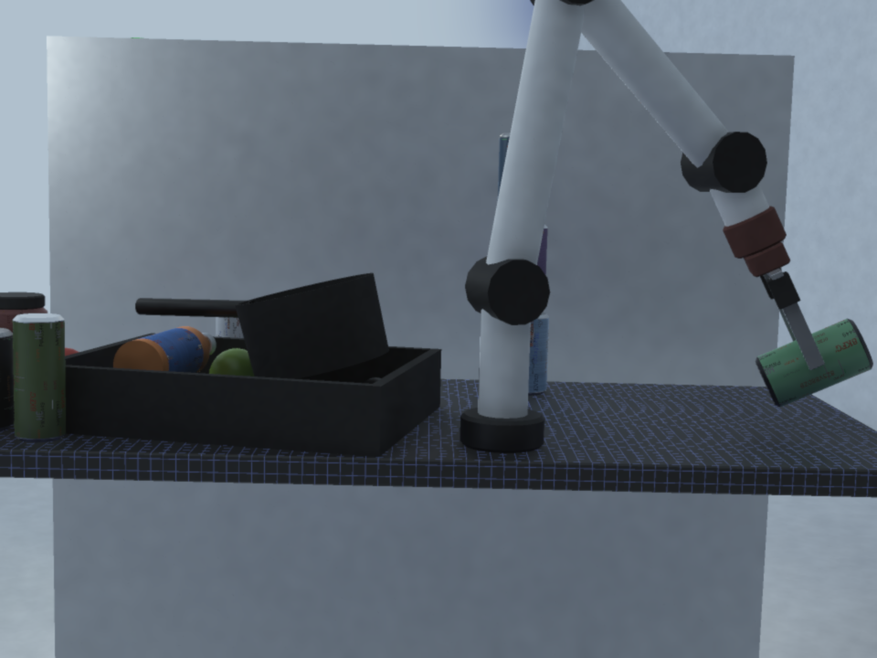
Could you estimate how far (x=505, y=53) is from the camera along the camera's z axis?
1.90 metres

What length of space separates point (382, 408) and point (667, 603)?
922mm

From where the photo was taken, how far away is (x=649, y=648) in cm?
201.8

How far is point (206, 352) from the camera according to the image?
4.840 ft

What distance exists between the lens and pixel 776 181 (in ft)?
6.32

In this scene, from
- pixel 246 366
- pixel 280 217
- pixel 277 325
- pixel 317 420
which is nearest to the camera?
pixel 317 420

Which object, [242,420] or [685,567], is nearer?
[242,420]

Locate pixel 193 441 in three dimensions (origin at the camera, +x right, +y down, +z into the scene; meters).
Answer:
(-0.266, 0.122, 1.325)

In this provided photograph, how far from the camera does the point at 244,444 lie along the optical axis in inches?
51.70

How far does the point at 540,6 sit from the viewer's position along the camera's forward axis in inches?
51.13

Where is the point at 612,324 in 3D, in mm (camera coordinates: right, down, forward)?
(278, -7, 1952)

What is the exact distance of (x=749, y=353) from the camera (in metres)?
1.96

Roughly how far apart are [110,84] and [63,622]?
2.867 feet

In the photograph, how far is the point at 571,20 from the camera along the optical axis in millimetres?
1292

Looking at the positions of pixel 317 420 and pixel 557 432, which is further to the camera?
pixel 557 432

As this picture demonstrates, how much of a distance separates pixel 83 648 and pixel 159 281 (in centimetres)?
62.1

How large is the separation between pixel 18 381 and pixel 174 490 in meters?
0.71
